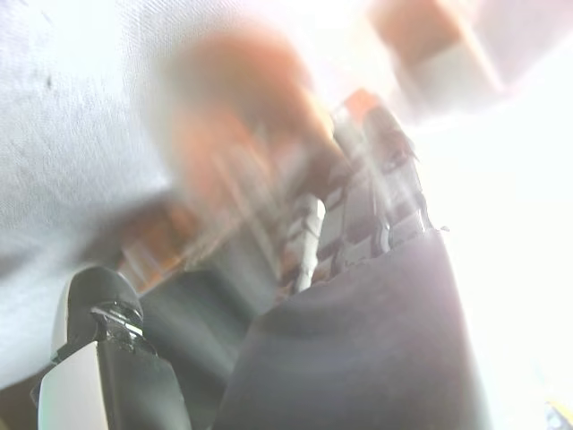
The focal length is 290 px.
- Guess how far pixel [543, 38] is from the lens. Roughly is fine.
- around 29 centimeters
- Give me the direct distance from pixel [534, 30] to pixel [537, 48]. Roughly is fine.
- around 2 centimeters
- Estimate the distance from the camera to pixel [537, 48]. Roughly is fine.
- around 30 centimeters
- Quick one: depth of pixel [540, 37]? Roughly is fine.
- around 29 centimeters
